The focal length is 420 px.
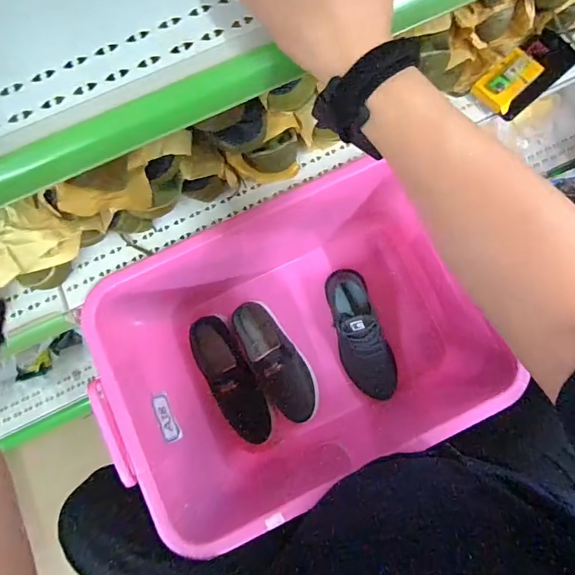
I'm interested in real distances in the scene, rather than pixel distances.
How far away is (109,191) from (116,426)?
0.306m

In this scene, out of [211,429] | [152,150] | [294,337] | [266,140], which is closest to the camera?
[152,150]

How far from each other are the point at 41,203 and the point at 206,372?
1.410 feet

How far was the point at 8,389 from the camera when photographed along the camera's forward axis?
3.189ft

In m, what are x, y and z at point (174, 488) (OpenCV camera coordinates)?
(-0.148, 0.272, 0.614)

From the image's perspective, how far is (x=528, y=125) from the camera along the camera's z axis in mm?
946

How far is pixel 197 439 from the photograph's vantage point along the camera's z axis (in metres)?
0.712

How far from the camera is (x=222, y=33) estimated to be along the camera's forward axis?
31.1 centimetres

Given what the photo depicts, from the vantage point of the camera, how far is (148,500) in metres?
0.581

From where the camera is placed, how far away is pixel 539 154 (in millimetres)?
952

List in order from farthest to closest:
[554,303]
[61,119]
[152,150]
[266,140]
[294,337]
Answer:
[294,337] > [266,140] > [152,150] > [61,119] > [554,303]

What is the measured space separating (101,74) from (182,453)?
0.529m

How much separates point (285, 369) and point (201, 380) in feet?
0.520

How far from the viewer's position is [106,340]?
619mm

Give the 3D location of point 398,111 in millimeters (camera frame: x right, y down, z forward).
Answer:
(72, -113, 255)

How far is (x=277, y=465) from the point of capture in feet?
2.615

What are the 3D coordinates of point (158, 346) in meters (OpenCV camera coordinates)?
(-0.211, 0.098, 0.748)

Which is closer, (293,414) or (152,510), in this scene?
(152,510)

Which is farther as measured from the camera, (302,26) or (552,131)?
(552,131)

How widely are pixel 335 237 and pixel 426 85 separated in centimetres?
61.3

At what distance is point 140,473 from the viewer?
585mm

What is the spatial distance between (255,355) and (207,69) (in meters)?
0.599

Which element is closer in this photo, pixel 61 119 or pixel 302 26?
pixel 302 26
